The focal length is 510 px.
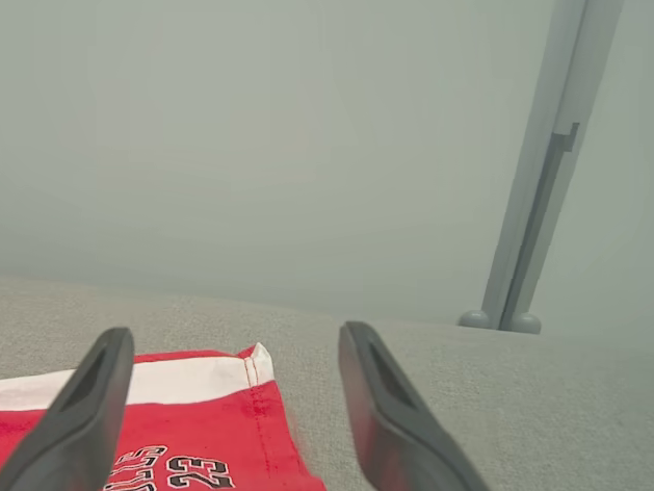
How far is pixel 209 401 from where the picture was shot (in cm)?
29.8

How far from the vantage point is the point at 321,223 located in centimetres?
74.2

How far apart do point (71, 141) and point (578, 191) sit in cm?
68.6

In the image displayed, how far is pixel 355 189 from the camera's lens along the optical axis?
0.723 m

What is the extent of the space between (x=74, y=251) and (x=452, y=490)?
827 millimetres

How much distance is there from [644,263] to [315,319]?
50.8cm

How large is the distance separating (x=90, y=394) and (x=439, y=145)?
26.02 inches

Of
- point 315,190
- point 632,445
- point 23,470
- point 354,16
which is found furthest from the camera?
point 315,190

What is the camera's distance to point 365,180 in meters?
0.719

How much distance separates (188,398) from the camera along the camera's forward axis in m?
0.297

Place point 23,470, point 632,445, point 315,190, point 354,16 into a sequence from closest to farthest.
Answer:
point 23,470 → point 632,445 → point 354,16 → point 315,190

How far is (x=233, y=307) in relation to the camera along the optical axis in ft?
1.515

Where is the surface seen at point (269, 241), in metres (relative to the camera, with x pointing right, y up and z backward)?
(-0.085, 0.005, -0.757)

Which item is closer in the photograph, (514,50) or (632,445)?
(632,445)

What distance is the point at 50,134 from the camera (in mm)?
714

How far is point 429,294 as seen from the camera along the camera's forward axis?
0.775m

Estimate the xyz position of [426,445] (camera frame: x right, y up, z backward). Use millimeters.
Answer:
(15, -31, -79)

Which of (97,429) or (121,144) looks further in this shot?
(121,144)

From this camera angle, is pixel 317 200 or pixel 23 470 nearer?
pixel 23 470

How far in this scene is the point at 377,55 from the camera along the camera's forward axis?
2.180 feet

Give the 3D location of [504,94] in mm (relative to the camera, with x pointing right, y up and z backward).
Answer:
(205, 177, -676)

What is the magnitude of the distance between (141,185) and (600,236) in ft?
2.040

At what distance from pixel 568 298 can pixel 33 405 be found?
705mm
